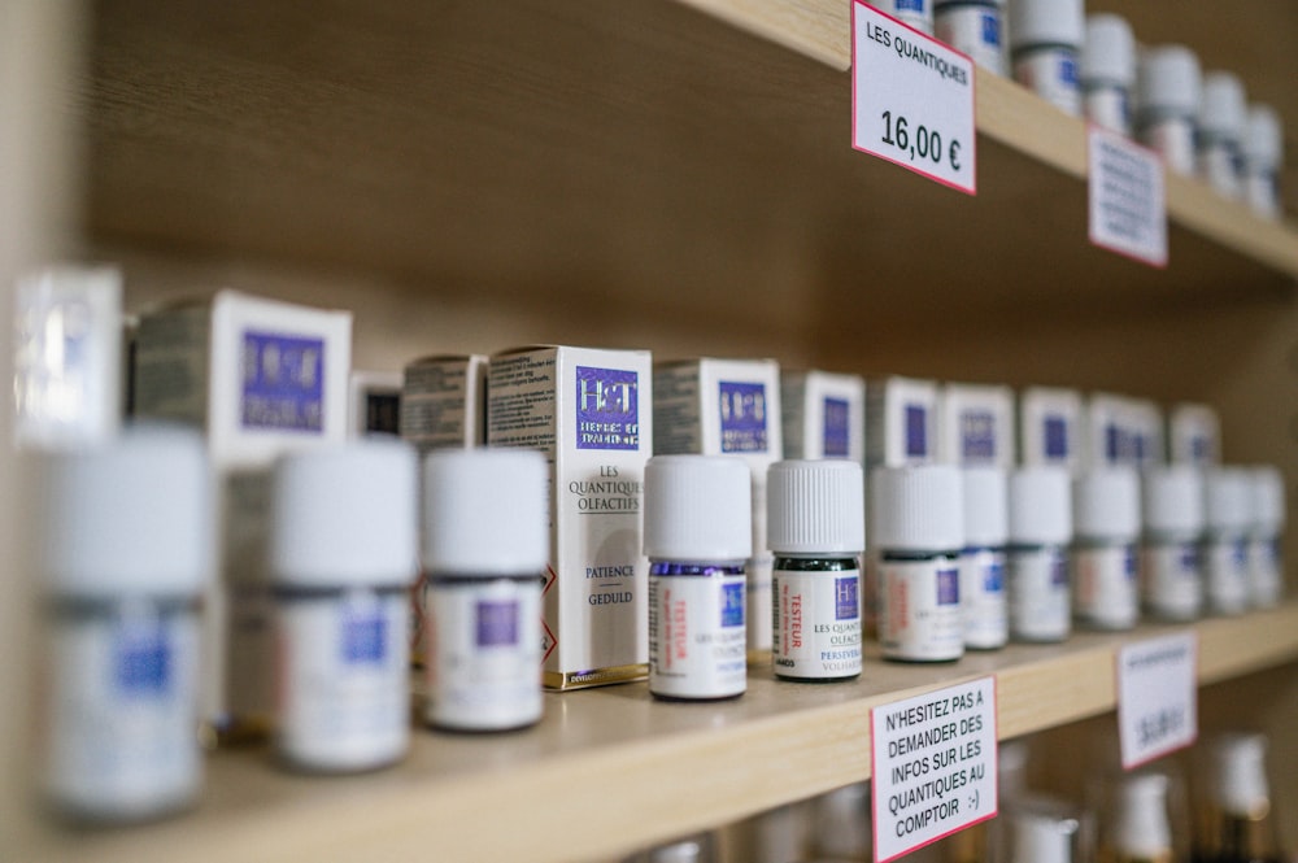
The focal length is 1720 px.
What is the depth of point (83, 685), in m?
0.257
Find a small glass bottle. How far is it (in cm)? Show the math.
Position in the image: (125, 623)
Endpoints: (117, 818), (133, 428)
Apparent span = sqrt((133 - 117)^2 + (818 - 428)^2) = 390 px
Real span ≈ 5.9 cm
Depth = focal length * real span / apparent span = 1720 * 5.9 / 390 = 26.0 cm
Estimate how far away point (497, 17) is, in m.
0.323
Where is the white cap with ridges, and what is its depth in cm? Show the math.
Position in the image: (486, 513)
Endpoints: (445, 449), (523, 574)
Apparent span = sqrt((523 - 445)^2 + (574 - 449)^2) = 147 px
Real span ≈ 2.6 cm
Depth = focal length * real span / apparent span = 1720 * 2.6 / 147 = 30.4 cm
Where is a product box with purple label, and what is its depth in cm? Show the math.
Position in the image: (586, 500)
Endpoints: (567, 349), (606, 681)
Apparent span = sqrt((606 - 567)^2 + (681 - 349)^2) = 334 px
Real span ≈ 7.3 cm
Depth = focal length * real span / apparent span = 1720 * 7.3 / 334 = 37.6 cm
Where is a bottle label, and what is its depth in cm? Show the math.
Position in the image: (817, 624)
Endpoints: (817, 572), (818, 678)
Apparent span = sqrt((818 - 817)^2 + (678 - 572)^2) = 106 px
Real span ≈ 2.3 cm
Depth = focal length * real span / apparent span = 1720 * 2.3 / 106 = 37.3 cm
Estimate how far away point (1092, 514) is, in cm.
48.9
